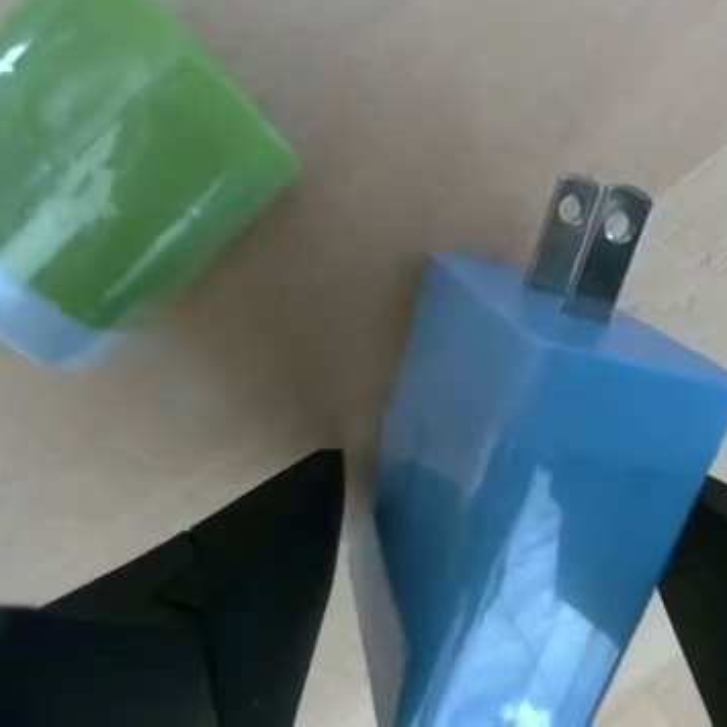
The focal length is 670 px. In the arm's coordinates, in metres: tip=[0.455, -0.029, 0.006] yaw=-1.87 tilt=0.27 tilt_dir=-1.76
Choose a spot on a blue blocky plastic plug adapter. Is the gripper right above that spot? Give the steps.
Blue blocky plastic plug adapter: at (535, 482)
Spot straight below the gripper: (489, 481)
Offset right in the picture: about -0.009 m, after correcting for the viewing angle (in raw pixels, the point is right of the landing spot)
Offset up in the picture: about 0.019 m
Picture right, in the arm's axes = (cos(yaw), sin(yaw)) = (cos(-1.87), sin(-1.87)) = (-0.295, -0.956)
Picture up, in the arm's axes = (-sin(yaw), cos(yaw)) = (0.956, -0.295)
Move = offset right * picture right + offset up * picture up = -0.009 * (-0.295, -0.956) + 0.019 * (0.956, -0.295) = (0.021, 0.003) m
New position = tip + move = (0.455, -0.029) + (0.021, 0.003) = (0.476, -0.026) m
Length of the move = sqrt(0.021^2 + 0.003^2) = 0.021 m
Lined up (within 0.02 m)? 0.021 >= 0.02, so no
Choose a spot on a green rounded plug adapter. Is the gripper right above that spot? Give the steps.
Green rounded plug adapter: at (64, 164)
Spot straight below the gripper: (489, 481)
Offset right in the picture: about -0.051 m
Offset up in the picture: about 0.051 m
Picture right, in the arm's axes = (cos(yaw), sin(yaw)) = (cos(-1.87), sin(-1.87)) = (-0.295, -0.956)
Picture up, in the arm's axes = (-sin(yaw), cos(yaw)) = (0.956, -0.295)
Move = offset right * picture right + offset up * picture up = -0.051 * (-0.295, -0.956) + 0.051 * (0.956, -0.295) = (0.064, 0.034) m
New position = tip + move = (0.455, -0.029) + (0.064, 0.034) = (0.519, 0.005) m
Length of the move = sqrt(0.064^2 + 0.034^2) = 0.072 m
Lined up (within 0.02 m)? 0.072 >= 0.02, so no
